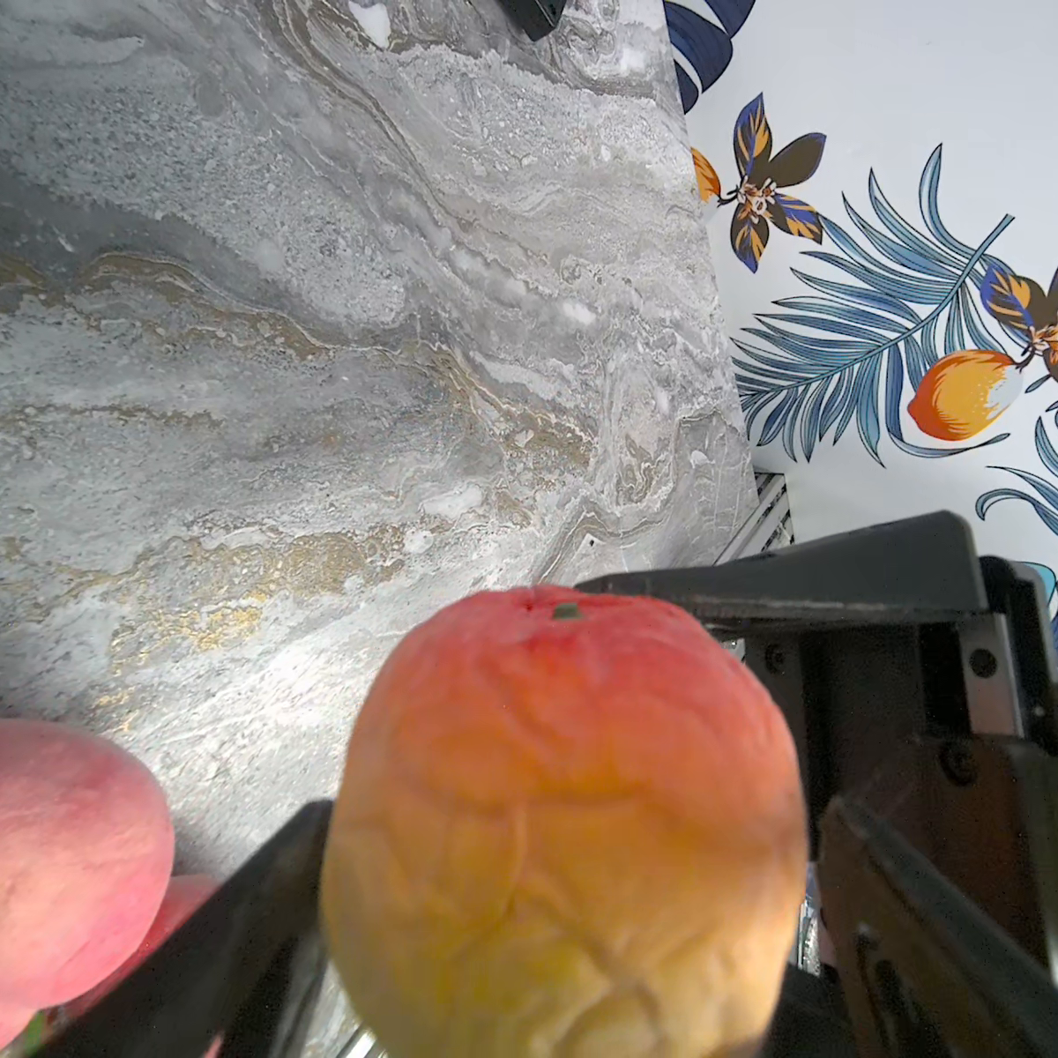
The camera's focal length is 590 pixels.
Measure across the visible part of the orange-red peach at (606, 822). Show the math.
Real size: about 5.9 cm
Endpoints: (331, 822), (806, 822)
Apparent size = 806 - 331 = 475 px
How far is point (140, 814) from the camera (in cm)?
16.5
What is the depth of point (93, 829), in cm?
15.4
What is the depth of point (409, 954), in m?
0.065
